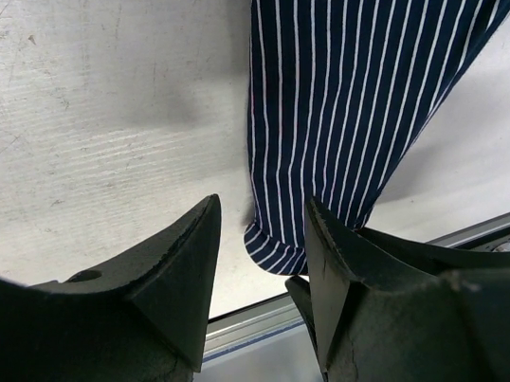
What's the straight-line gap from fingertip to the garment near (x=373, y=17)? 87 mm
